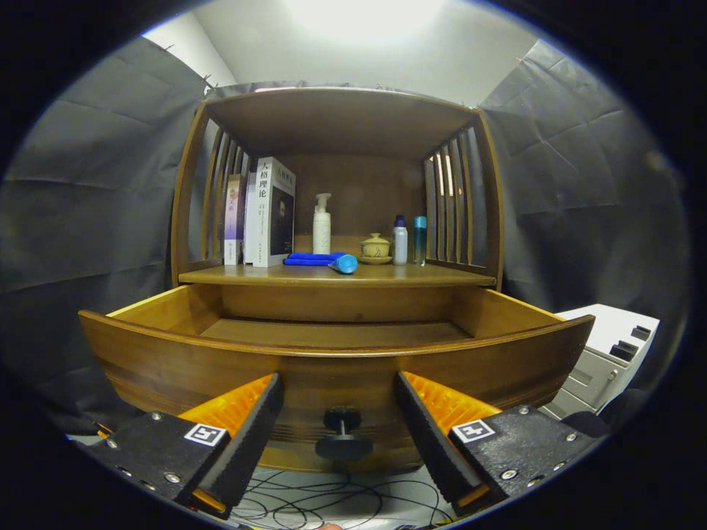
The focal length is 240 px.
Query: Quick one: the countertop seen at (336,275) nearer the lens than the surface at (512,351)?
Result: no
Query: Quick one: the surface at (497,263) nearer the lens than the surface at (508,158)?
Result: yes
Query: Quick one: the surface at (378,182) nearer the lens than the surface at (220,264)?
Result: no
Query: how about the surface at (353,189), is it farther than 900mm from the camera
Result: no
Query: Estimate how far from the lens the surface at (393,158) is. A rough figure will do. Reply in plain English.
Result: The camera sees the surface at (393,158) at a depth of 671mm.
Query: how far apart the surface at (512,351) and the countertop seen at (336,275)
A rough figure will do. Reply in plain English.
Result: The direct distance between the surface at (512,351) and the countertop seen at (336,275) works out to 273mm.
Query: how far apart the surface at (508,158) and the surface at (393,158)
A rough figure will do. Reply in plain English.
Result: Straight-line distance, the surface at (508,158) to the surface at (393,158): 810mm.
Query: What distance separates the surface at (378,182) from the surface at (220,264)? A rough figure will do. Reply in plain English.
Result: Measured point to point, the surface at (378,182) and the surface at (220,264) are 506mm apart.
